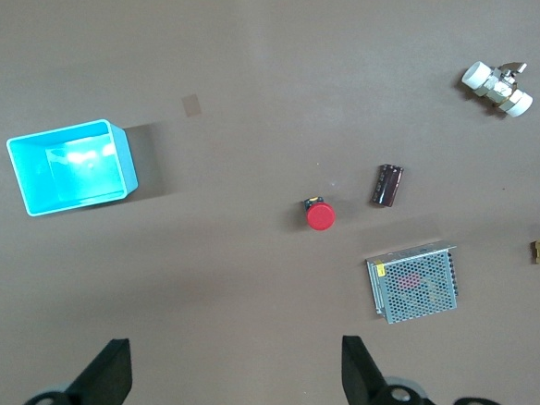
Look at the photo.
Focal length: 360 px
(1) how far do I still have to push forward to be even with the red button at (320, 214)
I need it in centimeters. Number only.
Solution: 33
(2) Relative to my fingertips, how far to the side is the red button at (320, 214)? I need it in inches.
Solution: 4 to the right
